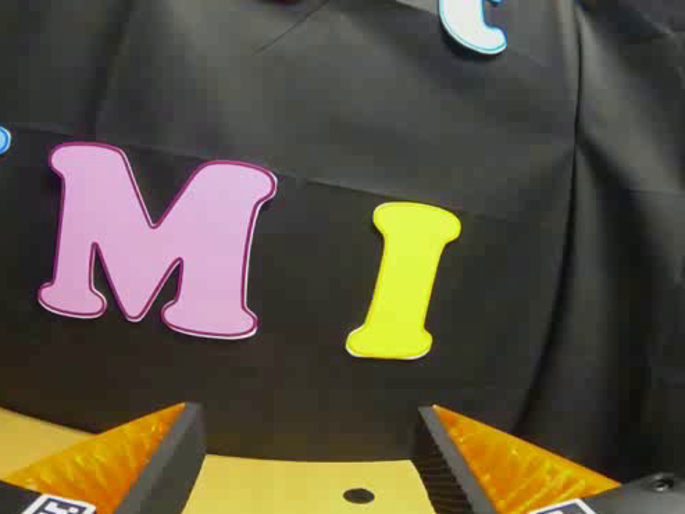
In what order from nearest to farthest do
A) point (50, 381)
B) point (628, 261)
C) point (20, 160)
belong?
point (20, 160) < point (50, 381) < point (628, 261)

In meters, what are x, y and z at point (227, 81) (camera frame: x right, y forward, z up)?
(-0.179, 0.629, 0.310)

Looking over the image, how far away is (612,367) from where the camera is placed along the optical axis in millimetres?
740

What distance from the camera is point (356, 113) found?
0.688 meters

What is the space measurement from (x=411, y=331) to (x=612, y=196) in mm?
508

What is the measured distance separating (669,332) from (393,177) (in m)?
0.621

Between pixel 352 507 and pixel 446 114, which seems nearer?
pixel 352 507

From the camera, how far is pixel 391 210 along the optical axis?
70.9 cm

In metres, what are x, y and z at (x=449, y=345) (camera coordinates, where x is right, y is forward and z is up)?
(0.194, 0.778, -0.184)

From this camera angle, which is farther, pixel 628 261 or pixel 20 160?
pixel 628 261

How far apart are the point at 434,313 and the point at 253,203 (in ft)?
1.222

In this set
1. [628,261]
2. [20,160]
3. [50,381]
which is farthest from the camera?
[628,261]

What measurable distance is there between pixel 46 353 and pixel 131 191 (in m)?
0.353

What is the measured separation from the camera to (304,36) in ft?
2.173

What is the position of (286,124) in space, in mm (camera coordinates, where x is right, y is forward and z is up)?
(-85, 657, 233)

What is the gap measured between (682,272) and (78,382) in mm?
1097

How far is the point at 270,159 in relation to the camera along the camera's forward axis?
65.3 centimetres

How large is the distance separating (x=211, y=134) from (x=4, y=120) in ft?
1.179

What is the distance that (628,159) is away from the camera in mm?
752

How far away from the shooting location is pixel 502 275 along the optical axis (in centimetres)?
79.6

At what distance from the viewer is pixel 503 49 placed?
0.783 m

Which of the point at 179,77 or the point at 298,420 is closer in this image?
the point at 179,77

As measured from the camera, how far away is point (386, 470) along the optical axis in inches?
30.27
